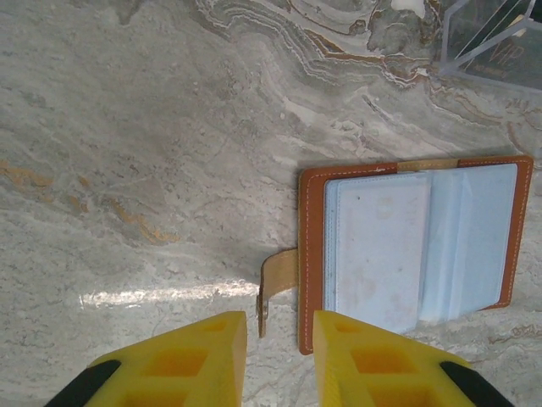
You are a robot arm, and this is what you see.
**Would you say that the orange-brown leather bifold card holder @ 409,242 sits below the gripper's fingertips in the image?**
no

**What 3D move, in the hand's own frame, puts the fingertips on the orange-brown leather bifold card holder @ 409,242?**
right by 2.9 inches, down by 1.1 inches, forward by 3.5 inches

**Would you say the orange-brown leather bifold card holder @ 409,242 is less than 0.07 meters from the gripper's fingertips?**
no

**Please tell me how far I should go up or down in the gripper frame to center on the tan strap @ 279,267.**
down by 1.2 inches

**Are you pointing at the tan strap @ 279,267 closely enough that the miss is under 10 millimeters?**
no

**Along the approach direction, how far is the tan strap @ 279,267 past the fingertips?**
2.8 inches

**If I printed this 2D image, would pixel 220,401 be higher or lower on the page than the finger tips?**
lower

